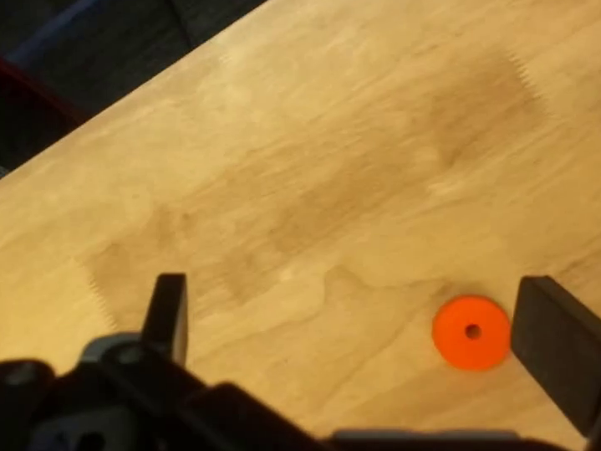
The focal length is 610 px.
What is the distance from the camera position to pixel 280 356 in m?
0.35

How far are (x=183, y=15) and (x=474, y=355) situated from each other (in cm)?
102.0

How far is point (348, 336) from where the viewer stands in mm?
341

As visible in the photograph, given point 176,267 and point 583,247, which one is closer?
point 583,247

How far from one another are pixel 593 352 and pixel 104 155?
0.31 meters

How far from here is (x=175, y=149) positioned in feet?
1.20

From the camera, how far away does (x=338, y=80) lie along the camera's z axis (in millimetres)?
350

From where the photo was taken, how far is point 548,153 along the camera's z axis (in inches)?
12.98

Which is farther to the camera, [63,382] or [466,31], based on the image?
[466,31]

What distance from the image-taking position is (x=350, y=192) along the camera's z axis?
345mm

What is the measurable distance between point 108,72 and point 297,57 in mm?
952

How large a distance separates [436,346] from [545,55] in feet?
0.53

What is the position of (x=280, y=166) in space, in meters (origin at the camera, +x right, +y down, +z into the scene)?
(-0.012, -0.034, 0.353)

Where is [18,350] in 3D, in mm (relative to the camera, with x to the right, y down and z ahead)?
(-180, 80, 376)

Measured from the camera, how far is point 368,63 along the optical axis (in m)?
0.35

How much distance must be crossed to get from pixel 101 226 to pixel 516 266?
9.38 inches

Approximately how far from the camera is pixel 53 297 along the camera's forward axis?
37.4 centimetres

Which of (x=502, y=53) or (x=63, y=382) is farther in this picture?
(x=502, y=53)

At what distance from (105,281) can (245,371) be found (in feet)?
0.34

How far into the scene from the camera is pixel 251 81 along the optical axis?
359 millimetres

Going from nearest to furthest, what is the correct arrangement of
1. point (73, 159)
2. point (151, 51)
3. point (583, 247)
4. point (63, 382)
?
point (63, 382), point (583, 247), point (73, 159), point (151, 51)

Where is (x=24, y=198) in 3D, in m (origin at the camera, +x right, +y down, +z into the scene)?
(-0.178, -0.017, 0.381)

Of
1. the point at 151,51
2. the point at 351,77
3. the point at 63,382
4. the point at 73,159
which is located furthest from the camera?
the point at 151,51
